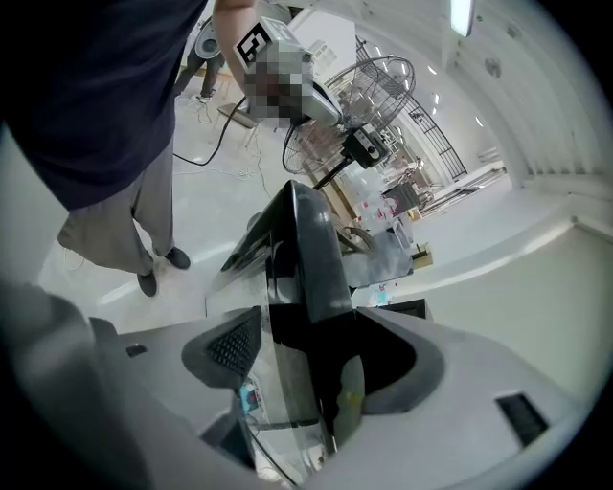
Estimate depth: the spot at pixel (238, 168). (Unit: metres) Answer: Approx. 1.344 metres
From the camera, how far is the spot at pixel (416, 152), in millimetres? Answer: Approx. 4995 millimetres
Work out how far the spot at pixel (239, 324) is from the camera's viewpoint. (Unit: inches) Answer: Approx. 3.2 inches
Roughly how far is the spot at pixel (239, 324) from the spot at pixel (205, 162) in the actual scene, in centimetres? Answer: Approx. 162.2 centimetres
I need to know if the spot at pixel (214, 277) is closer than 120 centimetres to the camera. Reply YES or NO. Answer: YES
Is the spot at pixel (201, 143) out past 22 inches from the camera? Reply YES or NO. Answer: YES
